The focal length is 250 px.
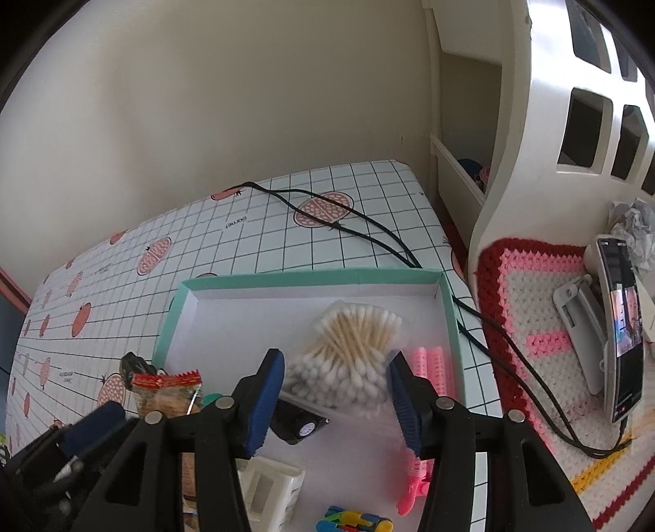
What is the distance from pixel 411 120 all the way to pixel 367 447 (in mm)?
447

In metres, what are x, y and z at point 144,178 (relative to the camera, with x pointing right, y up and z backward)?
(-0.393, 0.231, -0.381)

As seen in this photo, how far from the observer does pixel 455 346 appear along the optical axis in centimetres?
14.2

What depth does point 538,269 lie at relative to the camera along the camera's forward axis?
17.6 centimetres

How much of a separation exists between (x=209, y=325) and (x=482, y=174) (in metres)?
0.405

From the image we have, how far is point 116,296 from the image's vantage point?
27.2cm

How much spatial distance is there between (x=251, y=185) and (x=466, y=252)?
0.333 m

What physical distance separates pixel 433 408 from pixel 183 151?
51.6 cm

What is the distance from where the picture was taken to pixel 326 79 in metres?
0.287

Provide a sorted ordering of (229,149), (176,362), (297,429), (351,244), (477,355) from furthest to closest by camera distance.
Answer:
(229,149) → (351,244) → (176,362) → (477,355) → (297,429)

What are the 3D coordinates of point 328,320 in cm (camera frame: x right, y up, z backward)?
(-0.2, -1.8, -14.7)

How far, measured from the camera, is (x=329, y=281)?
0.196m

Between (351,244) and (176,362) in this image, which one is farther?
(351,244)

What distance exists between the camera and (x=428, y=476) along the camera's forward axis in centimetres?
10.3

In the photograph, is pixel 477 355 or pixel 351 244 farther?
pixel 351 244

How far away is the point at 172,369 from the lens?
18.5 cm

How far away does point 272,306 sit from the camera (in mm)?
212
